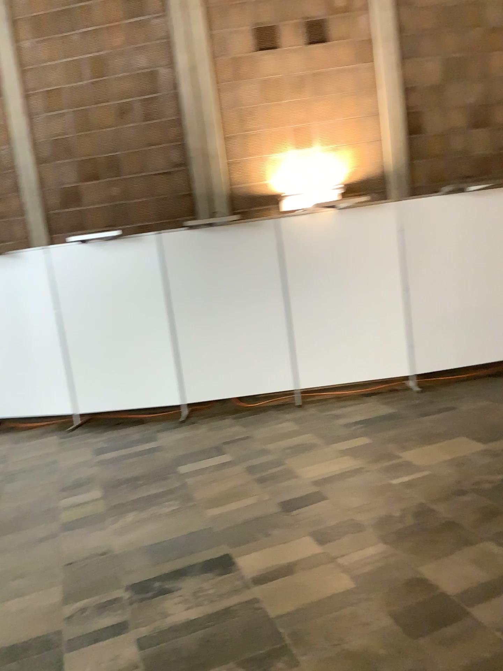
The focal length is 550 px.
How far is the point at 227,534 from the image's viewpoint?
3.31 m

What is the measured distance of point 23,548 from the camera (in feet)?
11.5

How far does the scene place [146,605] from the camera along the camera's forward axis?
2.73 m

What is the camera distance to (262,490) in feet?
12.7

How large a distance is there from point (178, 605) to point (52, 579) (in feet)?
2.81

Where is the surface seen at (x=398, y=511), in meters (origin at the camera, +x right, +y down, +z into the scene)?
(0.88, 1.09, 3.30)

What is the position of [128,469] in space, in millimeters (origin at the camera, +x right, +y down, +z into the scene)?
(-1018, 1177, 4617)

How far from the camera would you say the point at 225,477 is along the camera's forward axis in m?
4.20

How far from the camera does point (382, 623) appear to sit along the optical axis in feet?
7.83

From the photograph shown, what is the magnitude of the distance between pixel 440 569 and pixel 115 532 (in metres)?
1.98

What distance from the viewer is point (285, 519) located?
3404 millimetres

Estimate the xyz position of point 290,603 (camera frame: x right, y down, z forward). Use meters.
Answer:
(0.19, 1.30, 2.61)

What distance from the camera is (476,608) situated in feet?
7.89

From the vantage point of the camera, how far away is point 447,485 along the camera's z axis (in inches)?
140
